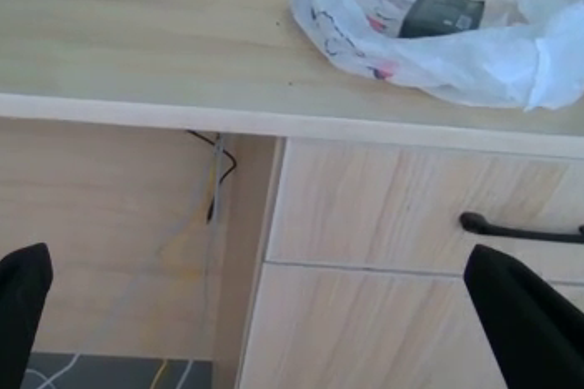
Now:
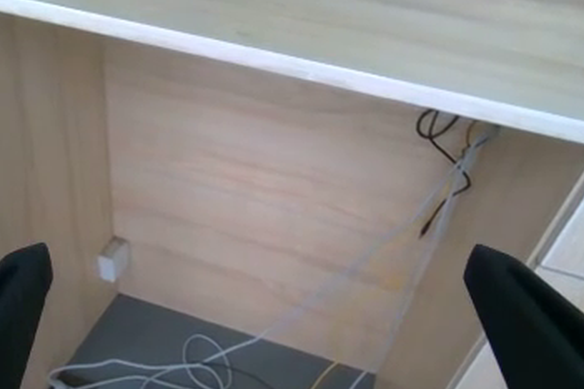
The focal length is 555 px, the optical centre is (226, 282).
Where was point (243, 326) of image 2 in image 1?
[67, 348]
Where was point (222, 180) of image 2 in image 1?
out of view
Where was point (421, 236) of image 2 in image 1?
[209, 221]
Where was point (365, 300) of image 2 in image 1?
[178, 294]
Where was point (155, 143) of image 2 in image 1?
out of view
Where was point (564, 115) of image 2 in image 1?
[225, 108]
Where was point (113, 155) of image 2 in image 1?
out of view
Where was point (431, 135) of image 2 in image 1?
hidden
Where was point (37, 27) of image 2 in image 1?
out of view
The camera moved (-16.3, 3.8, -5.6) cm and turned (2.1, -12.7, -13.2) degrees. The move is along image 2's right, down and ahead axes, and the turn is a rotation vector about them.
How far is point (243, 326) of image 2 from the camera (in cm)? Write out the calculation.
In image 1: (67, 348)
Lens distortion: small
With the camera's turn undone = (67, 348) rotated by (-2.1, 12.7, 13.2) degrees = (180, 343)
Shift in x = 180 - 243 = -63 px
Pixels from centre = 180 - 226 = -46 px
Depth = (focal length * move right - pixels from centre * move ahead) / shift = (555 * (-16.3) - (-46) * (-5.6)) / (-63) = (-9046.5 - 257.6) / (-63) = -9304.1 / (-63) = 147.7 cm
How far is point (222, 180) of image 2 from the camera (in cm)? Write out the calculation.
In image 1: out of view, so can't triangulate
Depth: about 117.6 cm
